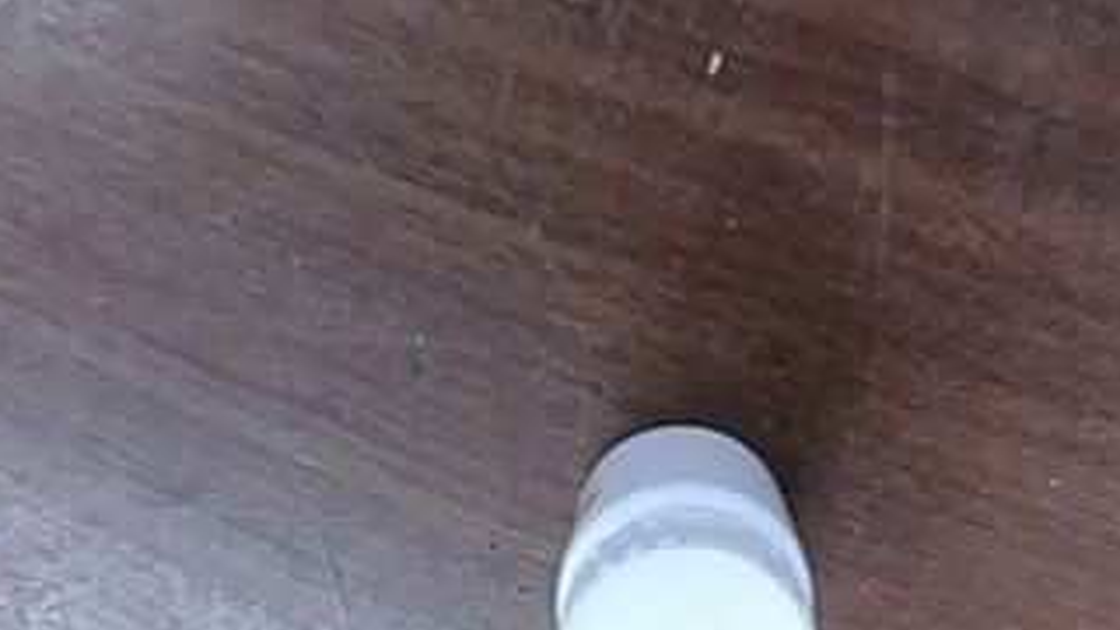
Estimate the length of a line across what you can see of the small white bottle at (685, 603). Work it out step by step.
Real span ≈ 2.9 cm
Endpoints: (558, 603), (810, 603)
Span in the image = 810 - 558 = 252 px
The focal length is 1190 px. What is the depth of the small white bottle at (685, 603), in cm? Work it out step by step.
Distance = focal length * real span / span in the image = 1190 * 2.9 / 252 = 13.7 cm
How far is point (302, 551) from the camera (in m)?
0.185
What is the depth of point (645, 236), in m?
0.181
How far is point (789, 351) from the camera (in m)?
0.184
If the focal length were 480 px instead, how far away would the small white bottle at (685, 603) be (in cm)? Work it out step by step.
Distance = focal length * real span / span in the image = 480 * 2.9 / 252 = 5.5 cm
